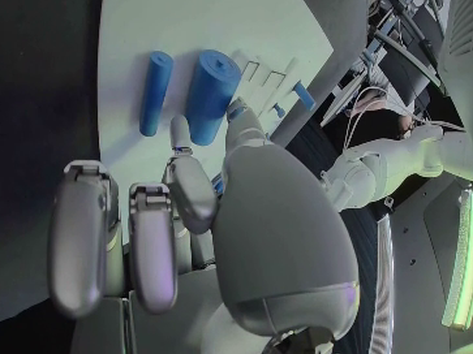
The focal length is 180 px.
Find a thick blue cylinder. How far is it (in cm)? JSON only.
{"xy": [160, 65], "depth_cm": 8.8}
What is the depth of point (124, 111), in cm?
10.9
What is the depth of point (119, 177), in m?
0.156
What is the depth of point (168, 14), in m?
0.082
